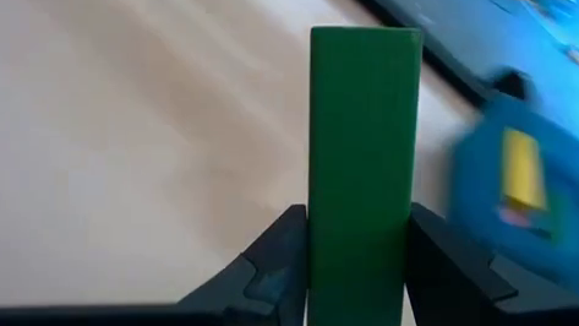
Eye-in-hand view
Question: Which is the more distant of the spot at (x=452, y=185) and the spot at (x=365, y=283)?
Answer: Checking the spot at (x=452, y=185) against the spot at (x=365, y=283), the farther from the camera turns out to be the spot at (x=452, y=185).

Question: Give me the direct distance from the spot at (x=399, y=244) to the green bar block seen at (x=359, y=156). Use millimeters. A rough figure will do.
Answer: The estimated distance from the green bar block seen at (x=359, y=156) to the spot at (x=399, y=244) is 24 mm.

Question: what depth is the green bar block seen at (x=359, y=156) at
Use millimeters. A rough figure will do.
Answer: The range from the camera to the green bar block seen at (x=359, y=156) is 92 mm.

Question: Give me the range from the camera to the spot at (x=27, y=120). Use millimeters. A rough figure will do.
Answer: From the viewpoint of this photo, the spot at (x=27, y=120) is 243 mm away.

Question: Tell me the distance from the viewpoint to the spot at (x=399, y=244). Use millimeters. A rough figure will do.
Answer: The spot at (x=399, y=244) sits 95 mm from the camera.

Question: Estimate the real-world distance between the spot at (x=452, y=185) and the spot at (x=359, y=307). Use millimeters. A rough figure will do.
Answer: The vector from the spot at (x=452, y=185) to the spot at (x=359, y=307) has a length of 275 mm.

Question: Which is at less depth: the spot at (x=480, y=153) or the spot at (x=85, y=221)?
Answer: Between the spot at (x=480, y=153) and the spot at (x=85, y=221), the one more in the foreground is the spot at (x=85, y=221).

